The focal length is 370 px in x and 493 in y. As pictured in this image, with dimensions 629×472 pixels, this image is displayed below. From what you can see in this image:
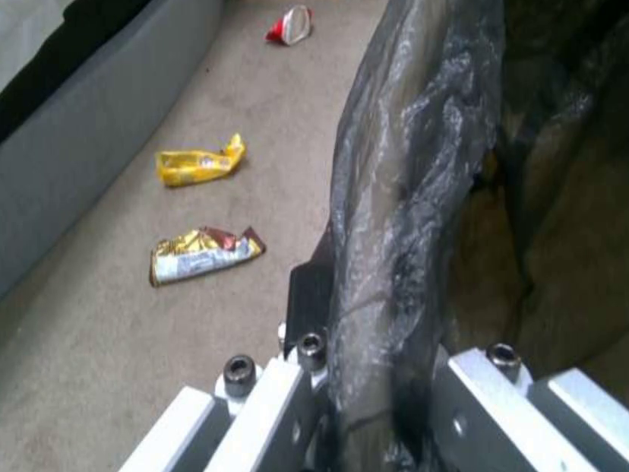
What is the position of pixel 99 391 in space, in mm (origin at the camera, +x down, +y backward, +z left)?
(164, -515, 303)

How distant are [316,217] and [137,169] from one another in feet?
1.482

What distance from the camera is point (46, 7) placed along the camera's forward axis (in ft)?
1.901

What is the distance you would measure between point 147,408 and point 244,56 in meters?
0.859

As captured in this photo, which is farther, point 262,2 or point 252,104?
point 262,2

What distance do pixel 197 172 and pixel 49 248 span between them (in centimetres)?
29.6

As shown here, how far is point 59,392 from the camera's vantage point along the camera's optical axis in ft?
1.683

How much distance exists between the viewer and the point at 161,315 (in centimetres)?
58.5

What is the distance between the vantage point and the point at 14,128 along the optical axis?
1.985 feet

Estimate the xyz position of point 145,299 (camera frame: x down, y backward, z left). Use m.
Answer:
(0.079, -0.609, 0.279)

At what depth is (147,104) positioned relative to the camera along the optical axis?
2.983 feet

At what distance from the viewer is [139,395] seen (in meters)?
0.508

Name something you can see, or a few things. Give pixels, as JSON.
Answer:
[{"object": "brown liner", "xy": [406, 194]}]

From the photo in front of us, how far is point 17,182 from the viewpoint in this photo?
0.611m

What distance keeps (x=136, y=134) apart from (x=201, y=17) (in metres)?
0.401

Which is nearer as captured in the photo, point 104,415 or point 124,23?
point 104,415

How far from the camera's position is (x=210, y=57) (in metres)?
1.146

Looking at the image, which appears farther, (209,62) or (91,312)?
(209,62)
